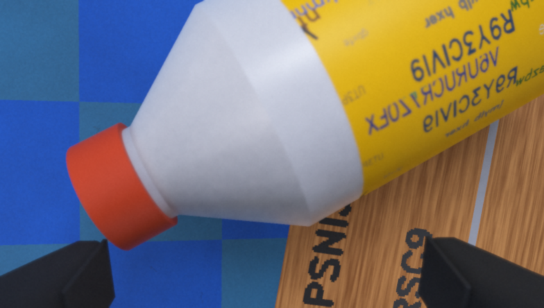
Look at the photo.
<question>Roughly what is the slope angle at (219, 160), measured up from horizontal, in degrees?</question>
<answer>36 degrees.</answer>
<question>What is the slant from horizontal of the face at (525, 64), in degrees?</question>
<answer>33 degrees.</answer>
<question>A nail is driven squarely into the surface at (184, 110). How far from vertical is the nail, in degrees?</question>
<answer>40 degrees.</answer>
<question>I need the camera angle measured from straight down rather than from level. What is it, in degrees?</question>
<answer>9 degrees.</answer>
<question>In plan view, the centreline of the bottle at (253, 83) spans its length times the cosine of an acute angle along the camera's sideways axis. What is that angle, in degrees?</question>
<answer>28 degrees.</answer>
